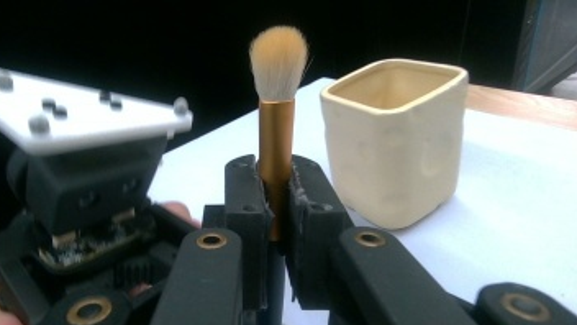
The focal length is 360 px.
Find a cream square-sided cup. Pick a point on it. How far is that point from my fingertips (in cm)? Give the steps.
Where the fingertips would meet: pixel (271, 217), depth ≈ 11.2 cm
Cream square-sided cup: pixel (392, 148), depth ≈ 24.1 cm
Ahead = object depth − fingertip depth = 24.1 − 11.2 = 12.9 cm
Right of the fingertips ≈ 9.2 cm
Down from the fingertips ≈ -3.9 cm
Straight-line distance = √(ahead² + right² + down²) = √(12.9² + 9.2² + (-3.9)²) = 16.3 cm
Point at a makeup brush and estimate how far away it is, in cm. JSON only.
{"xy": [274, 123], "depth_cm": 9.4}
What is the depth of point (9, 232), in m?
0.143
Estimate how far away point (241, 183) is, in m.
0.094
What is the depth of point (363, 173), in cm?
27.2
